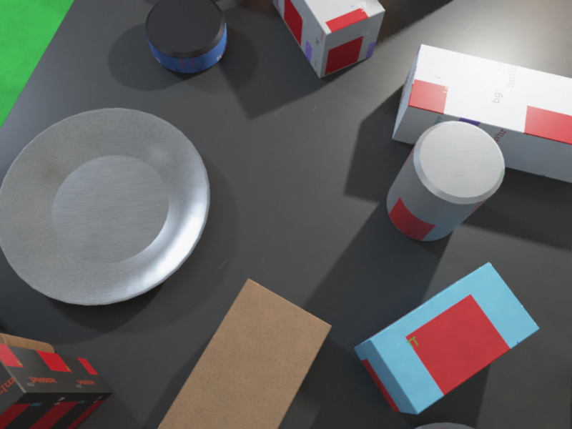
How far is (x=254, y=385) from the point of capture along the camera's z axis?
393 mm

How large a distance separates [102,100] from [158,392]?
12.07 inches

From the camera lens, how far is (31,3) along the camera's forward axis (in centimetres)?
170.0

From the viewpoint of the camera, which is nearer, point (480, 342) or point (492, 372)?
point (480, 342)

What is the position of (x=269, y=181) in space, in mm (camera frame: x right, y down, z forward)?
(-17, -33, 512)

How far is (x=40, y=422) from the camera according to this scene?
34.6 centimetres

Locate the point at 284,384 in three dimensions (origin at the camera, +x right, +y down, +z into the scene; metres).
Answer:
(-0.001, 0.133, 0.394)

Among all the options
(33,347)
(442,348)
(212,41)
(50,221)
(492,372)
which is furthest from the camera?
(212,41)

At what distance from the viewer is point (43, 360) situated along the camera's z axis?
13.90 inches

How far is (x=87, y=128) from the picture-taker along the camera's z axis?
508 millimetres

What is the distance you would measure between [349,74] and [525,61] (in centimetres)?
20.1

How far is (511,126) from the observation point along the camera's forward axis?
18.26 inches

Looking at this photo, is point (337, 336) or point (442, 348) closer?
point (442, 348)

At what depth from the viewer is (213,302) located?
0.47 meters

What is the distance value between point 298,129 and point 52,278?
28.1cm

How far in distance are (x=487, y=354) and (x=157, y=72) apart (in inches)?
16.92

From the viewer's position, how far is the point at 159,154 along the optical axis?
0.51 metres
